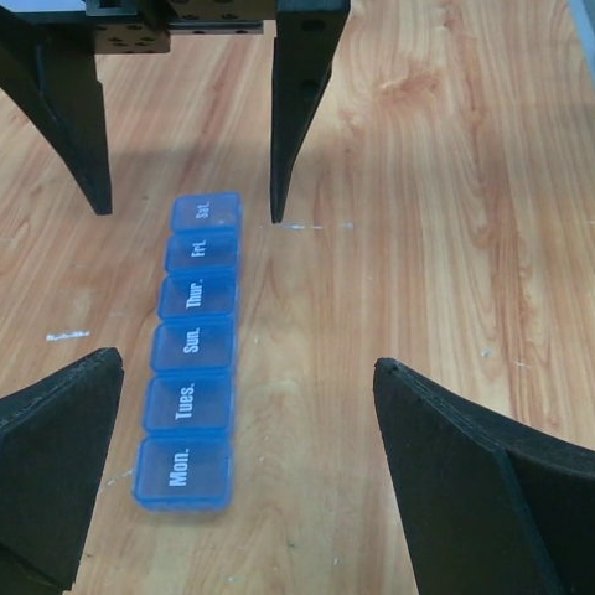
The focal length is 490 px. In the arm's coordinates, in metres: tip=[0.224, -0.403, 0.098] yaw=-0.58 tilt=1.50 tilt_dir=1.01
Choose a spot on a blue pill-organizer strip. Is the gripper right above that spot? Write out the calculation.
Blue pill-organizer strip: pixel (182, 470)
Where the gripper would land: (278, 450)
Offset right in the picture ≈ -0.036 m
Offset up in the picture ≈ -0.014 m
Picture right, in the arm's axes = (cos(yaw), sin(yaw)) = (cos(-0.58), sin(-0.58)) = (0.836, -0.548)
Picture up, in the arm's axes = (-sin(yaw), cos(yaw)) = (0.548, 0.836)
Move = offset right * picture right + offset up * picture up = -0.036 * (0.836, -0.548) + (-0.014) * (0.548, 0.836) = (-0.038, 0.008) m
New position = tip + move = (0.224, -0.403) + (-0.038, 0.008) = (0.186, -0.395) m
Distance to move = sqrt((-0.038)^2 + 0.008^2) = 0.039 m
Lined up (within 0.02 m)? 0.039 >= 0.02, so no
